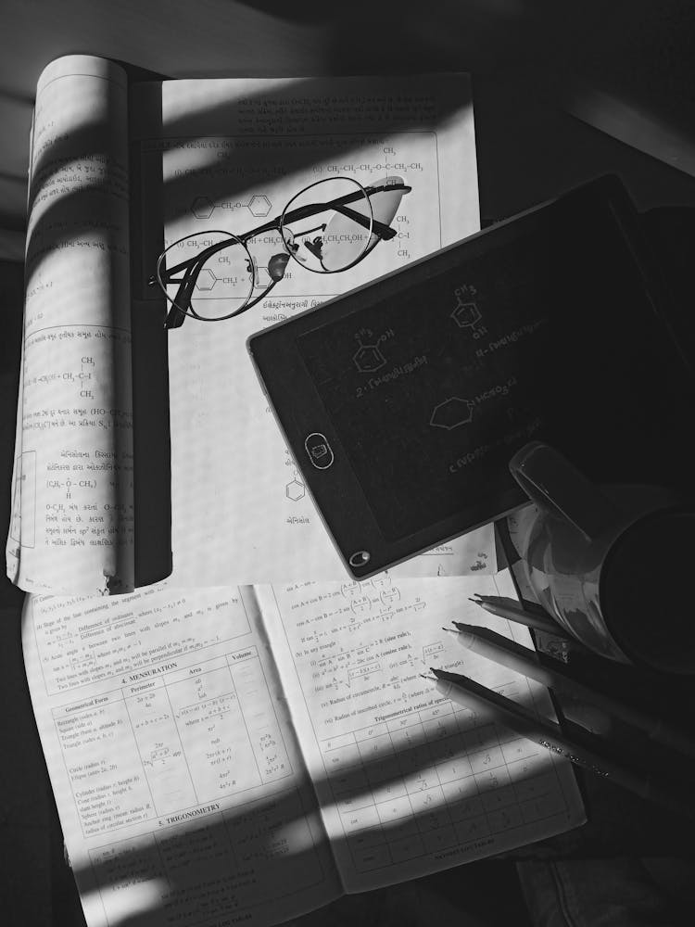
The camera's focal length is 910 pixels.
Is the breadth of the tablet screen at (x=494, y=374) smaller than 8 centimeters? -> no
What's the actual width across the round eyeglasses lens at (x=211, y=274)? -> 5 centimeters
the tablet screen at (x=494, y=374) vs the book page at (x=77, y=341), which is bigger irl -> the book page
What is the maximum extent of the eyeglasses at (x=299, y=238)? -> 15 centimeters
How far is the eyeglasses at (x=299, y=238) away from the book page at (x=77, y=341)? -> 13 centimeters
